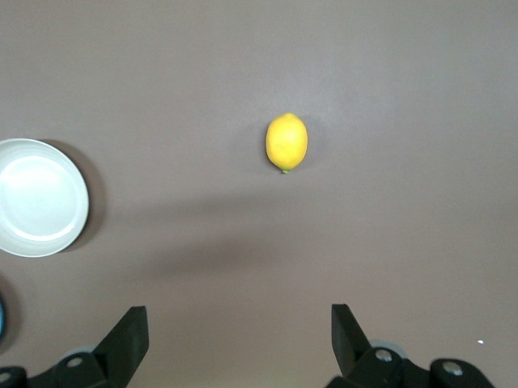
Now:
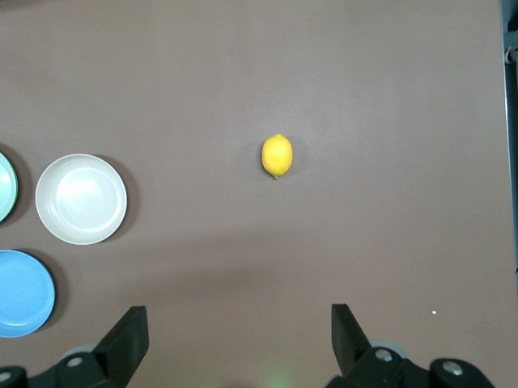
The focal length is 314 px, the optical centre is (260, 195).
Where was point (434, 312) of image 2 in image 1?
[480, 341]
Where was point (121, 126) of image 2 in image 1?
[77, 101]
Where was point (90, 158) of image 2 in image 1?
[37, 145]
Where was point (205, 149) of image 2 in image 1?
[191, 132]
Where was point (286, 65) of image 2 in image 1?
[300, 17]
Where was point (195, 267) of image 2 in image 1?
[180, 284]
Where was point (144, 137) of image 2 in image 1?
[109, 116]
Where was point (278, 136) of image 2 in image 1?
[289, 115]
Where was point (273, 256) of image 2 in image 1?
[279, 271]
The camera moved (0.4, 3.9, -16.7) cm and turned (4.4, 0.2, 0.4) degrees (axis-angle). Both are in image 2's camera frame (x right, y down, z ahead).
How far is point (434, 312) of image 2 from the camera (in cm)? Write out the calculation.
In image 1: (480, 341)
Lens distortion: small
With the camera's turn undone = (480, 341) rotated by (-4.4, -0.2, -0.4) degrees = (488, 369)
Parallax in y = 369 − 312 = 57 px
Pixels from centre = 369 − 195 = 174 px
Depth = (focal length × move down − pixels from centre × move ahead) / parallax = (314 × 3.9 − 174 × (-16.7)) / 57 = (1224.6 − (-2905.8)) / 57 = 4130.4 / 57 = 72.5 cm
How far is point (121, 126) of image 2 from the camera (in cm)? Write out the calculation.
In image 1: (77, 101)
Lens distortion: small
With the camera's turn undone = (77, 101) rotated by (-4.4, -0.2, -0.4) degrees = (79, 128)
Parallax in x = 79 − 121 = -42 px
Pixels from centre = 79 − 260 = -181 px
Depth = (focal length × move right − pixels from centre × move ahead) / parallax = (314 × 0.4 − (-181) × (-16.7)) / (-42) = (125.6 − 3022.7) / (-42) = -2897.1 / (-42) = 69.0 cm
